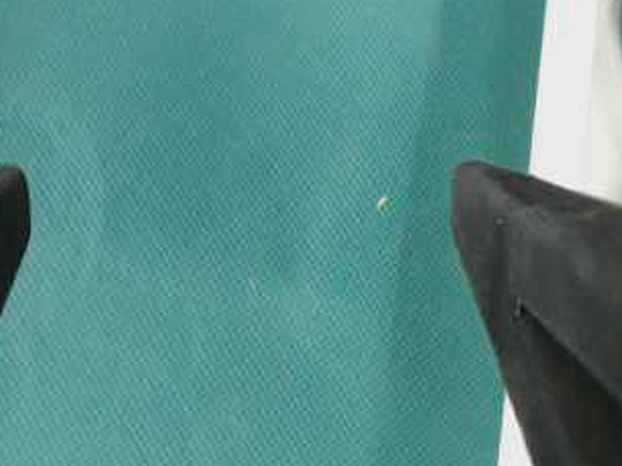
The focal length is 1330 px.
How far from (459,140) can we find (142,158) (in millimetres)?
72

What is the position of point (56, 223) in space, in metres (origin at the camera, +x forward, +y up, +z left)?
(0.277, 0.002, 0.053)

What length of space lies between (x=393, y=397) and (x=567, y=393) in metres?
0.154

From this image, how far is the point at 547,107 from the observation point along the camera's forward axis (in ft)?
0.858

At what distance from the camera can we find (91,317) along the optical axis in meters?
0.273

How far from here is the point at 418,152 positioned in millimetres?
299

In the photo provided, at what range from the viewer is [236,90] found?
294 mm

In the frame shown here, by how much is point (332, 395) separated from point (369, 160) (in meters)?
0.053

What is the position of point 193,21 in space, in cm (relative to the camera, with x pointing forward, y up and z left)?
(29.6, 4.8, 2.6)

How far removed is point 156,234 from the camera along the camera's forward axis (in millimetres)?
281

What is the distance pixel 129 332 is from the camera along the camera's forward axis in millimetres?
274

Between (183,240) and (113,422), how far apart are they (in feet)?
0.134

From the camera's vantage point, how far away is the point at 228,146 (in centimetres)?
29.0

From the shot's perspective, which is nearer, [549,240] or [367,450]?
[549,240]

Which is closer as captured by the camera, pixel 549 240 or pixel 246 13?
pixel 549 240

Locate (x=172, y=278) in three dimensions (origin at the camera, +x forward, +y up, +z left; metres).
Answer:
(0.279, -0.010, 0.029)

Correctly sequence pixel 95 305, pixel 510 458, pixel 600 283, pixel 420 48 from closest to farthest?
1. pixel 600 283
2. pixel 510 458
3. pixel 95 305
4. pixel 420 48

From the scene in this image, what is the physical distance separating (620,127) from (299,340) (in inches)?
3.56

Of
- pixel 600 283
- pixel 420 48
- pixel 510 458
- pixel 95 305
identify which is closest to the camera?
pixel 600 283

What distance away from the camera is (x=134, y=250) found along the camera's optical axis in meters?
0.279

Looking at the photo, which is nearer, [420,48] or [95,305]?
[95,305]

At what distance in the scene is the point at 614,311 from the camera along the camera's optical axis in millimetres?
107

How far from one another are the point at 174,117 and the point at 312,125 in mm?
31
